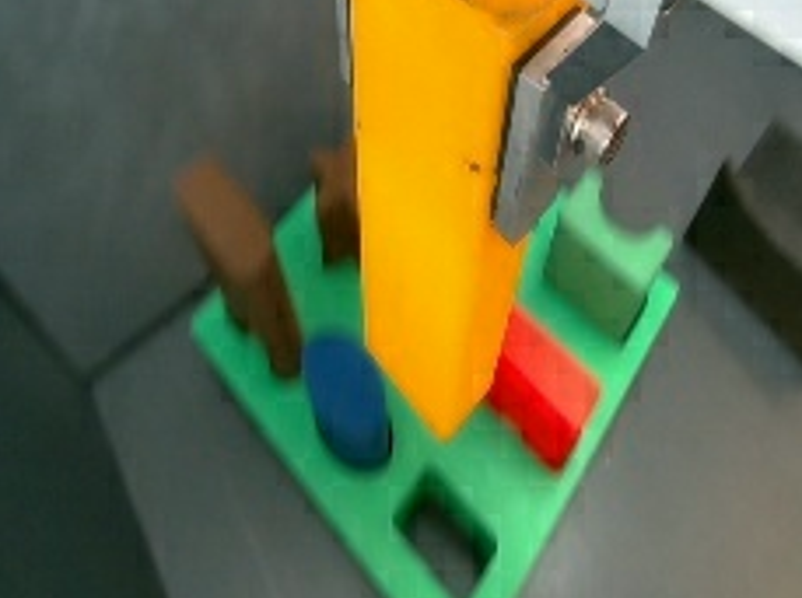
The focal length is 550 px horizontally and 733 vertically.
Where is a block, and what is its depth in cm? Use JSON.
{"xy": [604, 271], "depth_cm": 31.8}
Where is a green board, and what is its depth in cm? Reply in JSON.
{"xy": [488, 473], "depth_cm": 31.3}
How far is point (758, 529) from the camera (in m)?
0.342
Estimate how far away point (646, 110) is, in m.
0.493
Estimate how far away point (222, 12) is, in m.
0.406
